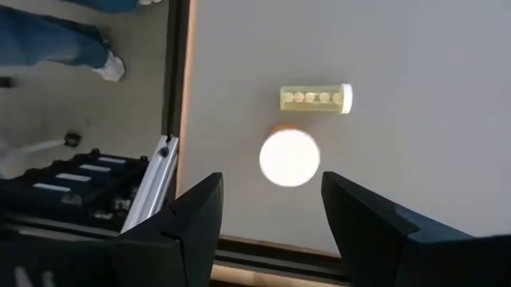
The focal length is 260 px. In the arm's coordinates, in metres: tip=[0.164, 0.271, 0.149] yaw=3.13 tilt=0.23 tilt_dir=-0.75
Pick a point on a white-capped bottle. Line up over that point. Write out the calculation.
White-capped bottle: pixel (289, 156)
Going straight down, the gripper lands at: (286, 145)
Offset right in the image ≈ 0.002 m
Offset up in the image ≈ -0.008 m
Image right, in the arm's axes = (cos(yaw), sin(yaw)) = (cos(3.13), sin(3.13)) = (-1.000, 0.012)
Image up, in the arm's axes = (-sin(yaw), cos(yaw)) = (-0.012, -1.000)
Move = offset right × image right + offset up × image up = 0.002 × (-1.000, 0.012) + (-0.008) × (-0.012, -1.000) = (-0.002, 0.008) m
New position = tip + move = (0.164, 0.271) + (-0.002, 0.008) = (0.162, 0.279) m
Length of the move = √((-0.002)² + 0.008²) = 0.008 m
Lined up to begin with (within 0.02 m)? 0.008 < 0.02, so yes
